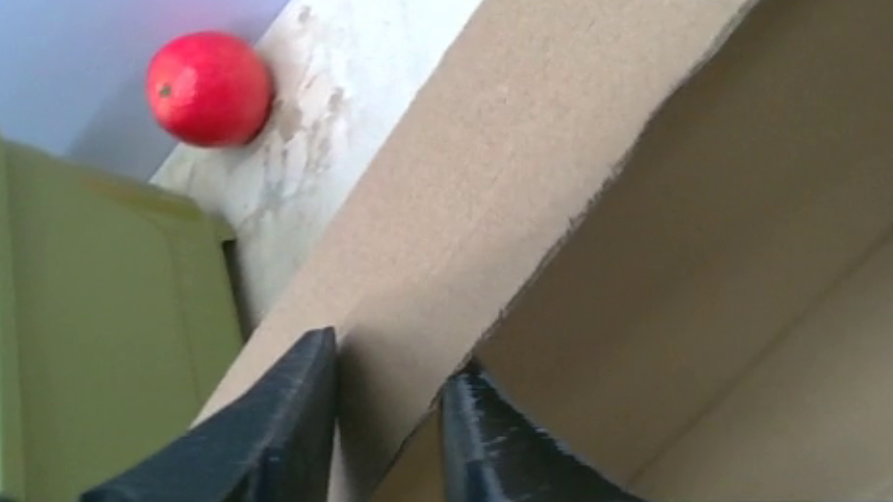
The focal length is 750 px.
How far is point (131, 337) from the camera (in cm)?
39.0
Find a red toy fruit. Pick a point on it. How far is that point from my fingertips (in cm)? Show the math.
Where the fingertips would meet: pixel (388, 351), depth ≈ 14.8 cm
Red toy fruit: pixel (210, 85), depth ≈ 47.0 cm
Ahead = object depth - fingertip depth = 47.0 - 14.8 = 32.2 cm
Right of the fingertips ≈ -12.9 cm
Down from the fingertips ≈ -11.3 cm
Straight-line distance = √(ahead² + right² + down²) = √(32.2² + (-12.9)² + (-11.3)²) = 36.5 cm
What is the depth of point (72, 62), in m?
0.502
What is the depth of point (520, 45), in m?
0.129
